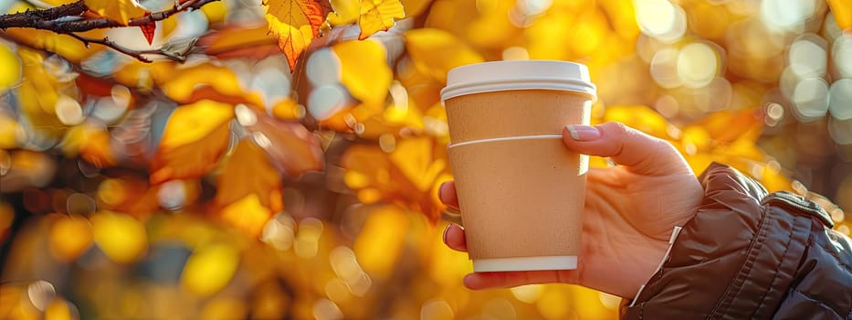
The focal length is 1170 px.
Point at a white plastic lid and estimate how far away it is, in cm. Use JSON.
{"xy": [518, 77], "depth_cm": 67.2}
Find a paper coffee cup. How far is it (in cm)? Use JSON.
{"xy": [518, 161], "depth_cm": 68.0}
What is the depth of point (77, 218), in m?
0.97
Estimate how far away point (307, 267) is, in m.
0.97
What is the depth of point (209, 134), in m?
0.86
